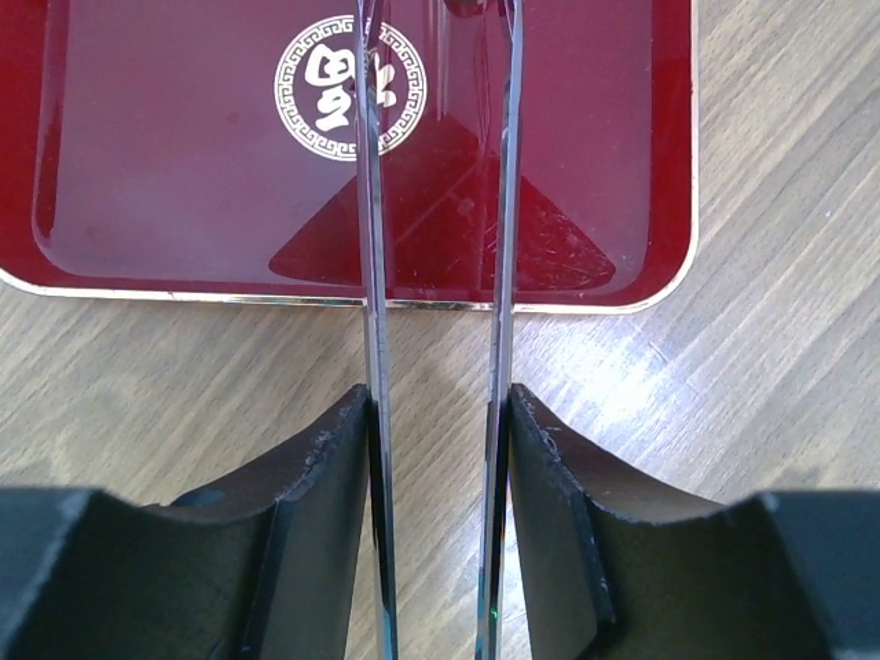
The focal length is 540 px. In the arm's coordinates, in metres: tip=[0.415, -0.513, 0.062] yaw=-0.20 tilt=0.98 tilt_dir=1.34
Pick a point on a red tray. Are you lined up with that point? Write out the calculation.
Red tray: at (179, 131)
Going straight down, the gripper lands at: (431, 394)
Error right in the picture ≈ -0.091 m
Error up in the picture ≈ 0.097 m
Picture right, in the arm's axes = (cos(yaw), sin(yaw)) = (cos(-0.20), sin(-0.20)) = (0.980, -0.199)
Picture up, in the arm's axes = (-sin(yaw), cos(yaw)) = (0.199, 0.980)
Move = error right * picture right + error up * picture up = -0.091 * (0.980, -0.199) + 0.097 * (0.199, 0.980) = (-0.070, 0.113) m
New position = tip + move = (0.415, -0.513) + (-0.070, 0.113) = (0.345, -0.400) m
Distance to move = sqrt((-0.070)^2 + 0.113^2) = 0.133 m
Lined up (within 0.02 m)? 0.133 >= 0.02, so no
